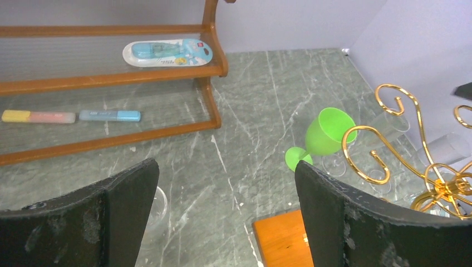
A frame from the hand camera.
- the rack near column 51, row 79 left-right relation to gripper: left
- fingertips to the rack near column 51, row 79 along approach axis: 226 mm
